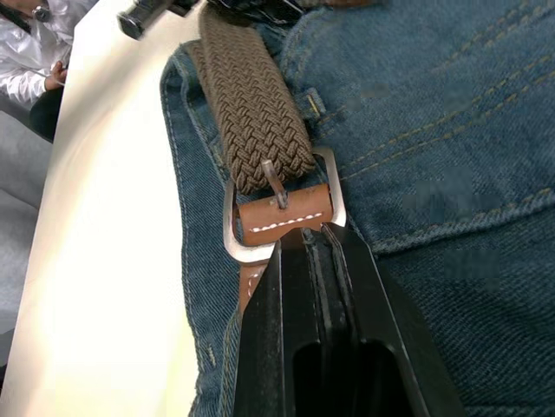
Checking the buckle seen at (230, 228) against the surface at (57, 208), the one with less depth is the buckle seen at (230, 228).
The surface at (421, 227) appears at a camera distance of 9.3 cm.
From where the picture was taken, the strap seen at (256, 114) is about 11.8 cm away.
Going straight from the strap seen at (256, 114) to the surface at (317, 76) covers 3.8 cm.
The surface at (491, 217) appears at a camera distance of 8.4 cm.
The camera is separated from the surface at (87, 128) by 34.7 cm.
